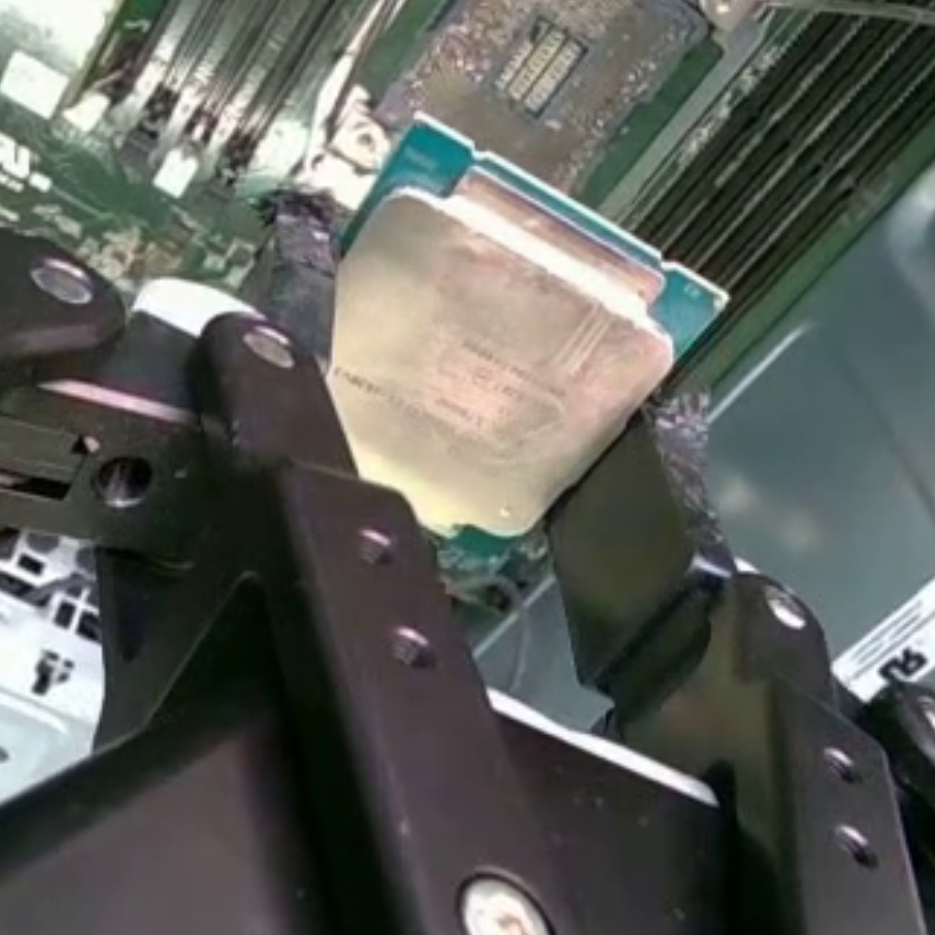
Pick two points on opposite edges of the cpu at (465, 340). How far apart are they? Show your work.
True size ~ 4.2 cm
Endpoints: (337, 261), (617, 435)
Size in pixels = sqrt((617 - 337)**2 + (435 - 261)**2) = 330 px
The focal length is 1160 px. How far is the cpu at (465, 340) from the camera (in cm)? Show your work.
Depth = focal length * true size / size in pixels = 1160 * 4.2 / 330 = 14.8 cm
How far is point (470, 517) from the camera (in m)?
0.159
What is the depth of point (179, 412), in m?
0.104
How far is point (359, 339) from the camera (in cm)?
14.3
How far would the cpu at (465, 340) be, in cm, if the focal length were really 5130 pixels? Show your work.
Depth = focal length * true size / size in pixels = 5130 * 4.2 / 330 = 65.3 cm
